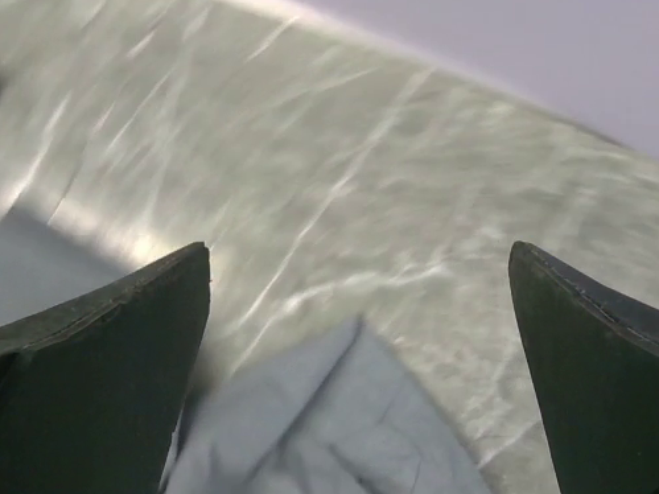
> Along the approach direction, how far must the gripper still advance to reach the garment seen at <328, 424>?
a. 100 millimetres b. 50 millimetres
b.
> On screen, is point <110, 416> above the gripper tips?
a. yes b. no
b.
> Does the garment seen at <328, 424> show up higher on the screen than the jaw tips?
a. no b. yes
a.
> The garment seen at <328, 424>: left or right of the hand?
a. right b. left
b.
